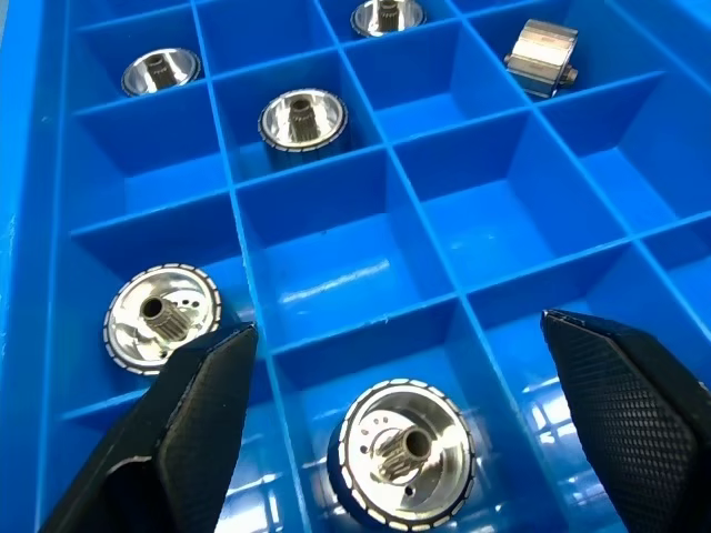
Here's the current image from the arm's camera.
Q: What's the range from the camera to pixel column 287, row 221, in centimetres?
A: About 16.0 centimetres.
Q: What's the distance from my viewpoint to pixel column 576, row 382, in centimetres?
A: About 9.1 centimetres.
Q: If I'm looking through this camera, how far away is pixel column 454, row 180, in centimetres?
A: 17.1 centimetres, roughly.
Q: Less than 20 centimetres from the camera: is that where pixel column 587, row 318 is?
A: Yes.
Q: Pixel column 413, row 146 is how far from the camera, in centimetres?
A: Pixel column 413, row 146 sits about 14.8 centimetres away.
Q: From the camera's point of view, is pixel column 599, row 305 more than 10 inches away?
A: No.
